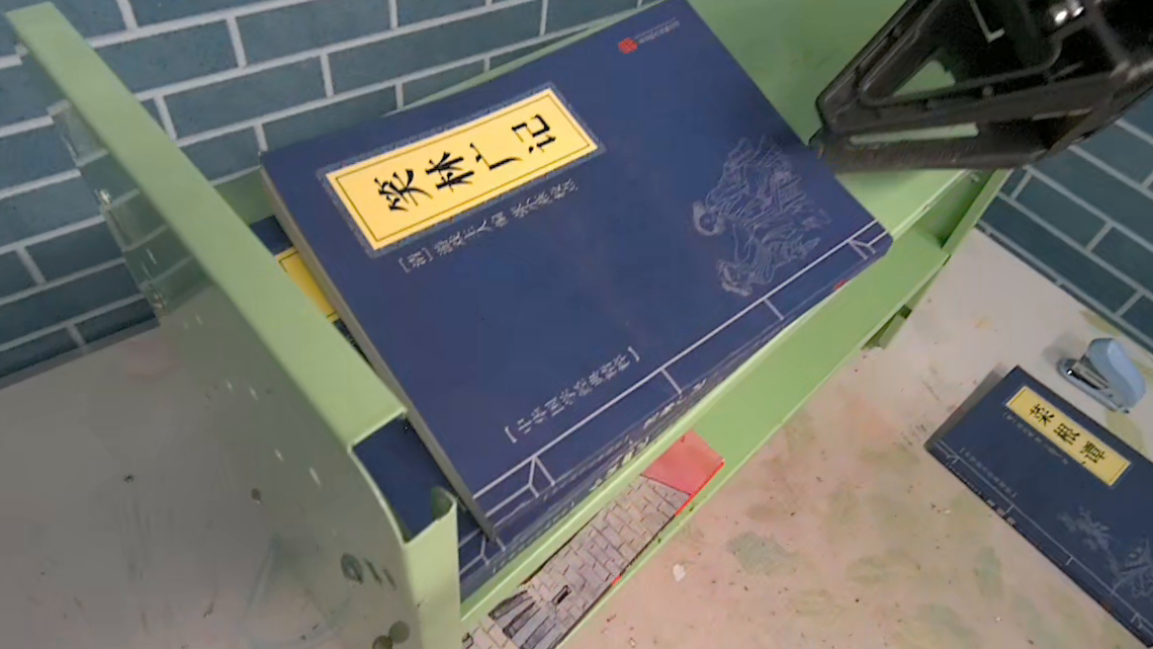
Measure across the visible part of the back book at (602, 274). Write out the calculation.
Actual size ≈ 13.7 cm
Opposite edges: (464, 93), (696, 396)
Size in the image = √((696 − 464)² + (396 − 93)²) = 382 px
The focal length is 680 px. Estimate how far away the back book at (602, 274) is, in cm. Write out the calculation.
Distance = focal length × actual size / size in the image = 680 × 13.7 / 382 = 24.4 cm
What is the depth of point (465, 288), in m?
0.218
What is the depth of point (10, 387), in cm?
53.7
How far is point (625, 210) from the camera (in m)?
0.247
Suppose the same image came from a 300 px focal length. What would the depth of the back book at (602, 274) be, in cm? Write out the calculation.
Distance = focal length × actual size / size in the image = 300 × 13.7 / 382 = 10.8 cm
